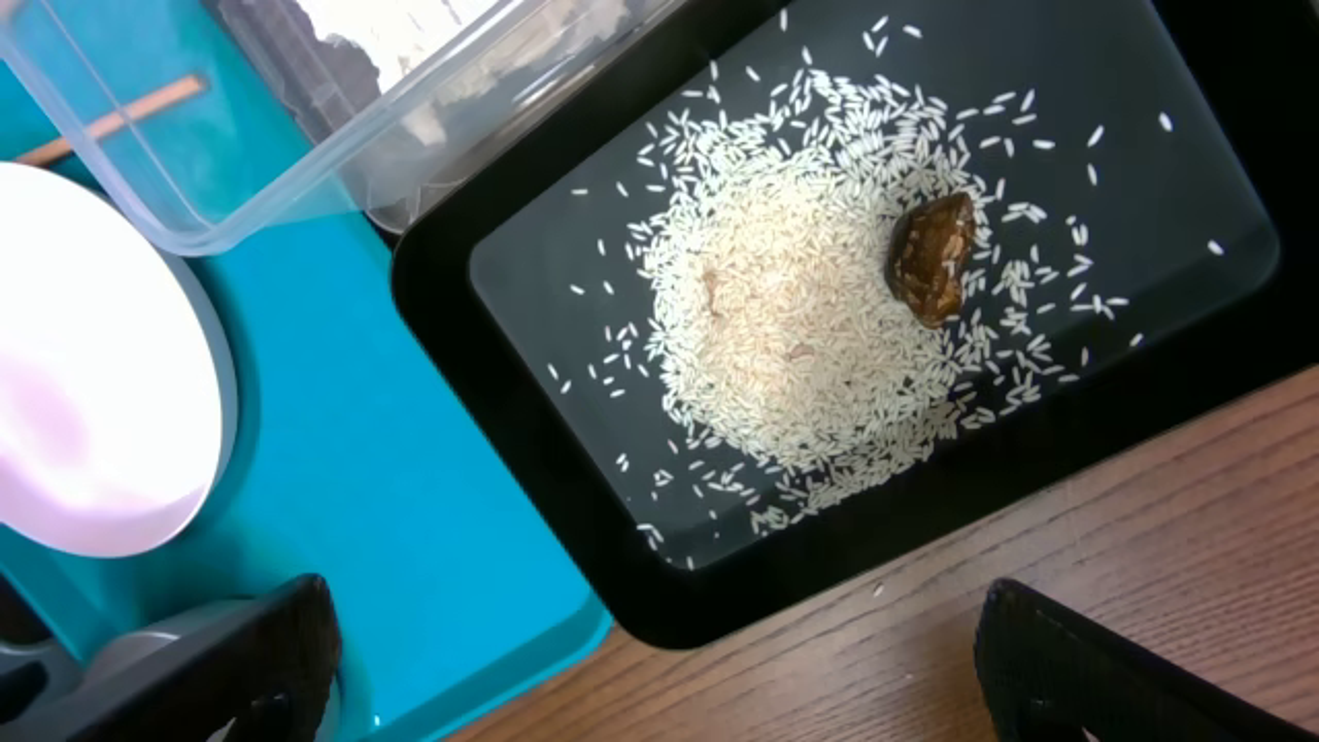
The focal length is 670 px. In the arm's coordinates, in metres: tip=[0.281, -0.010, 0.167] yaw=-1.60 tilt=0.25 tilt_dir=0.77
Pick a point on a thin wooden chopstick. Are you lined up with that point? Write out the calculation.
Thin wooden chopstick: at (186, 85)
Going straight down, the gripper lands at: (735, 347)
Offset right in the image ~ -0.181 m
Offset up in the image ~ 0.092 m
Image right, in the arm's axes = (cos(yaw), sin(yaw)) = (cos(-1.60), sin(-1.60)) = (-0.029, -1.000)
Image up, in the arm's axes = (-sin(yaw), cos(yaw)) = (1.000, -0.029)
Move = offset right * image right + offset up * image up = -0.181 * (-0.029, -1.000) + 0.092 * (1.000, -0.029) = (0.097, 0.178) m
New position = tip + move = (0.281, -0.010) + (0.097, 0.178) = (0.378, 0.168) m
Length of the move = sqrt(0.097**2 + 0.178**2) = 0.203 m
Lined up (within 0.02 m)? 0.203 >= 0.02, so no
